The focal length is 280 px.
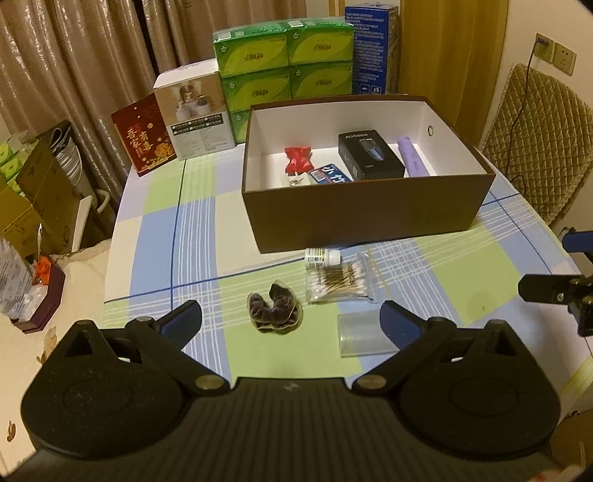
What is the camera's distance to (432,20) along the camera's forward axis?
0.536 meters

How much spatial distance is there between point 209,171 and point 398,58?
617 millimetres

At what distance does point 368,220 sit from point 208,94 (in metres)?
0.379

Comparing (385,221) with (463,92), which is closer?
(385,221)

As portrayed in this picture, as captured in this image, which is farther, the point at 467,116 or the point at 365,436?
the point at 467,116

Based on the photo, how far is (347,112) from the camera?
0.479 m

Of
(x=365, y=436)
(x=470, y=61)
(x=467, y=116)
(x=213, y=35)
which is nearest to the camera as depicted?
(x=365, y=436)

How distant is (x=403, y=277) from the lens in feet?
1.176

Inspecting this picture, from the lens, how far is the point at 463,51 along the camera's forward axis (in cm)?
62.7

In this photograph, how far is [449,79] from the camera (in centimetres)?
70.7

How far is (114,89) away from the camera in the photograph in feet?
3.525

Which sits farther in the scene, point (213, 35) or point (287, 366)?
point (213, 35)

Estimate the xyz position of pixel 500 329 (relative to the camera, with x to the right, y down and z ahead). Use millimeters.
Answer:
(73, 32, 73)

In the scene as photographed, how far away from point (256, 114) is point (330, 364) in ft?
1.397

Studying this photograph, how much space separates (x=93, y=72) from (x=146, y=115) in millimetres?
1036

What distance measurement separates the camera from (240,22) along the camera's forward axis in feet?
3.206

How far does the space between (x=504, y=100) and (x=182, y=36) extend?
1.389 meters

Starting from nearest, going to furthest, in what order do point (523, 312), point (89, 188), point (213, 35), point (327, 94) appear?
point (523, 312), point (213, 35), point (327, 94), point (89, 188)

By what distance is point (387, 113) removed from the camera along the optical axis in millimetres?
480

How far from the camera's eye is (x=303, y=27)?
39.9cm

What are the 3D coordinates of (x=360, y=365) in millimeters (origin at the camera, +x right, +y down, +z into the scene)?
(79, 148, 289)

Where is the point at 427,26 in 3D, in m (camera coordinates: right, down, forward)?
(0.389, -0.610, 0.552)

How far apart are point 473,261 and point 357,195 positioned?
0.724ft
